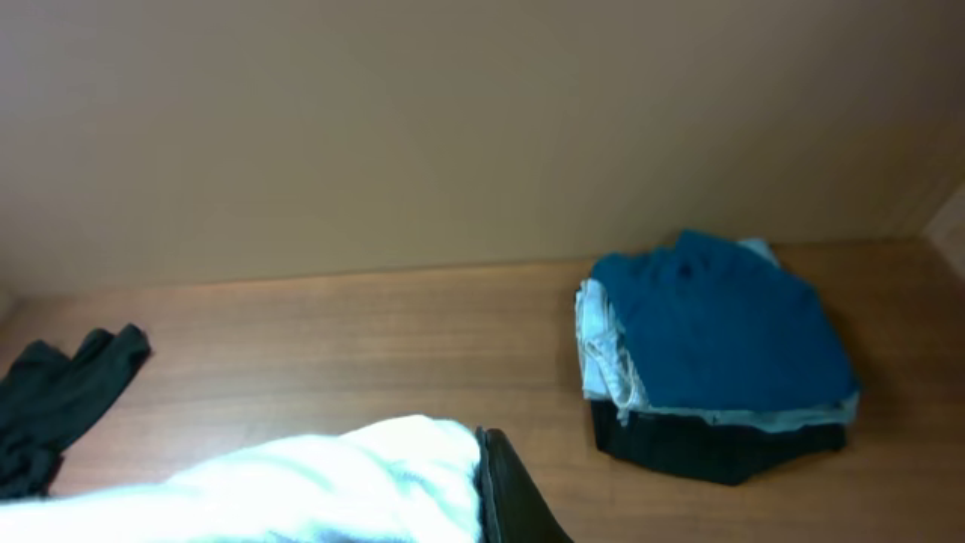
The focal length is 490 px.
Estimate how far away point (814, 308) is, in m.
0.569
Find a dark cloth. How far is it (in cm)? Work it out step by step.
Pixel: (691, 450)
Opposite edges: (595, 436), (801, 456)
Span in pixels = √((801 - 595)² + (456 - 436)²) = 207 px
Actual span ≈ 21.5 cm
Depth = focal length · actual span / span in pixels = 490 · 21.5 / 207 = 50.9 cm
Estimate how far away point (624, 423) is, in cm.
55.8
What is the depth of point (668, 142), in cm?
60.7
